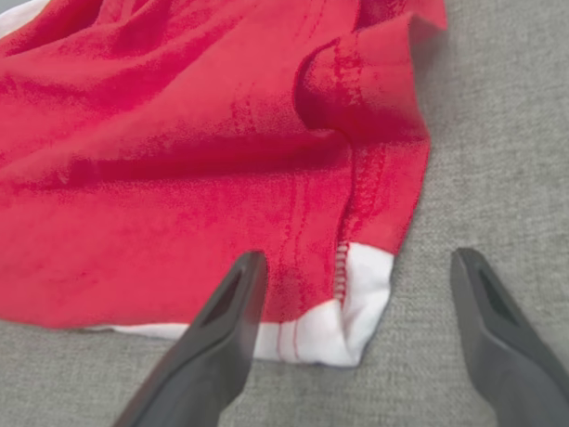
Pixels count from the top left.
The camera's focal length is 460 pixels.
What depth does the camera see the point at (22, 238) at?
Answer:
16.4 cm
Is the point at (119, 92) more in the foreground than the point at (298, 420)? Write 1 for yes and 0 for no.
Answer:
0
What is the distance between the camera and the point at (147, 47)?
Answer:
17.6 cm
